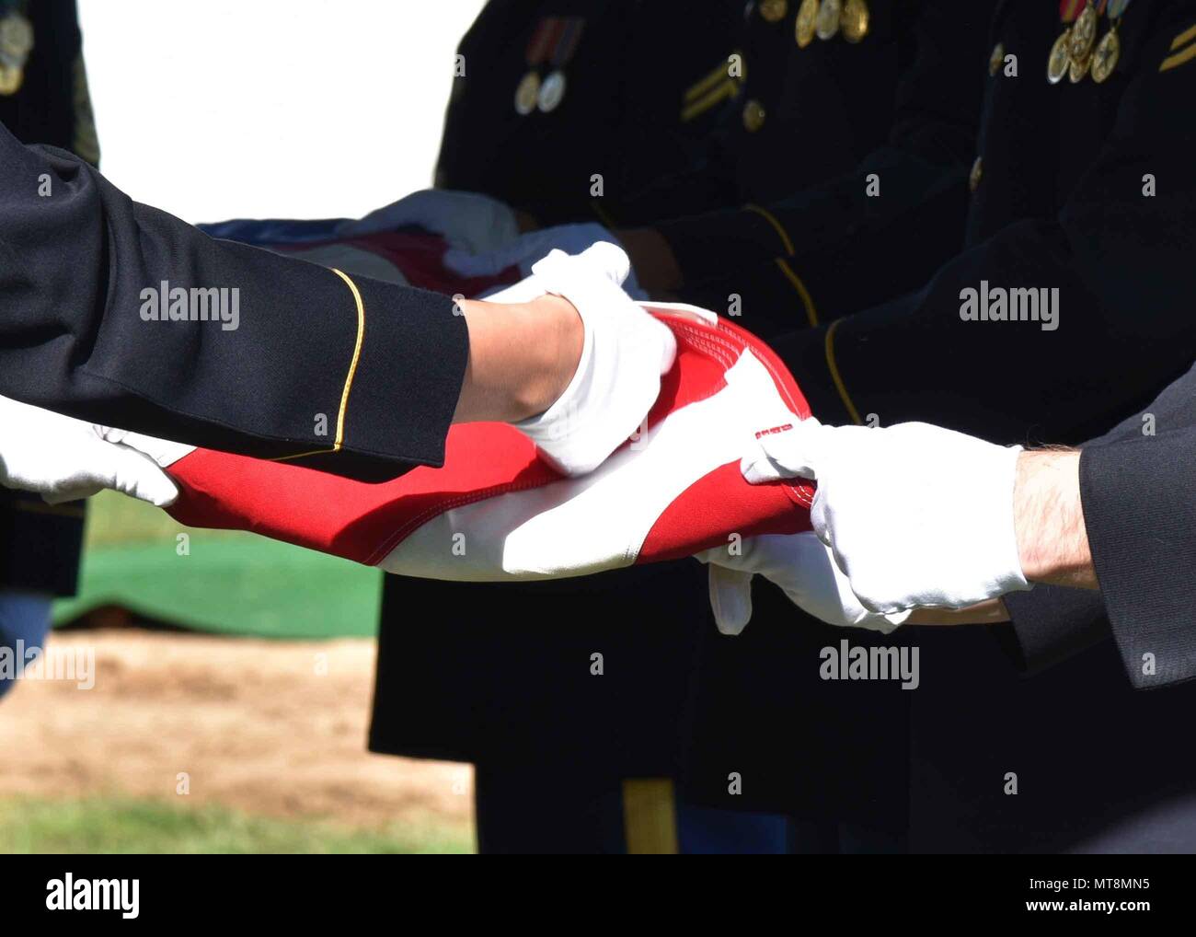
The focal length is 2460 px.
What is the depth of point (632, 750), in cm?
202.0
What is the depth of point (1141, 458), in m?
1.319
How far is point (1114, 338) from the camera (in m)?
1.535
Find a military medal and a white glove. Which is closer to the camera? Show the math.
Military medal: pixel (558, 63), depth ≈ 201.4 cm
White glove: pixel (905, 509), depth ≈ 132.8 cm
Compare the depths: 132.8 < 201.4
Closer: white glove
